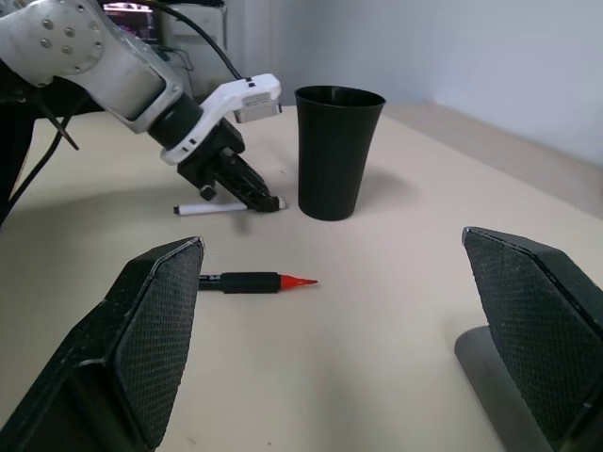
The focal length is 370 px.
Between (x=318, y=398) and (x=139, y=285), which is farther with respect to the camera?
(x=318, y=398)

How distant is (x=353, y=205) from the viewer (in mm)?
378

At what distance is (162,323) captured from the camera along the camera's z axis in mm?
72

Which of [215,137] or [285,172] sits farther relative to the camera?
[285,172]

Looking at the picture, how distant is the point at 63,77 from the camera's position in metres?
0.258

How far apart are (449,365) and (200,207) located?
262 millimetres

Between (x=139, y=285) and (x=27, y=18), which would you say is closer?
(x=139, y=285)

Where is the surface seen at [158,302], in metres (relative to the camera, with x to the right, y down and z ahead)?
(-0.027, 0.015, 0.071)

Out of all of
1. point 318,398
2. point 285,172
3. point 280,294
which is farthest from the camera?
point 285,172

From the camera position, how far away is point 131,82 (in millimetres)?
272

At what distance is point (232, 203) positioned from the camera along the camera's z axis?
0.383m

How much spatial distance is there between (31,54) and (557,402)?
314 mm

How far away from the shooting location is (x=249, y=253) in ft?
1.067

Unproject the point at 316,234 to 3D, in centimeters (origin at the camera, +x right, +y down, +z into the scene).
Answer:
(1.8, 0.8, 35.6)

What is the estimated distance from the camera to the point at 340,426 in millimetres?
195

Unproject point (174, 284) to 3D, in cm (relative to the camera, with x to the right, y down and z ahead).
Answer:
(-2.7, 1.3, 8.0)

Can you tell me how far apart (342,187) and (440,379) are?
18.3 cm

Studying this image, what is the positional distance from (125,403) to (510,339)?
0.077 metres

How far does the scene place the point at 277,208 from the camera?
1.242 feet

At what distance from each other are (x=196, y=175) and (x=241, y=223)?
0.066 m

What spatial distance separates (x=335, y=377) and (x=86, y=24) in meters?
0.275

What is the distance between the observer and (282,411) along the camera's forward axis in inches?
7.89

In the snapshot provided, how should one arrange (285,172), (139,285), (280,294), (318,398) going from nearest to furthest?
(139,285) → (318,398) → (280,294) → (285,172)
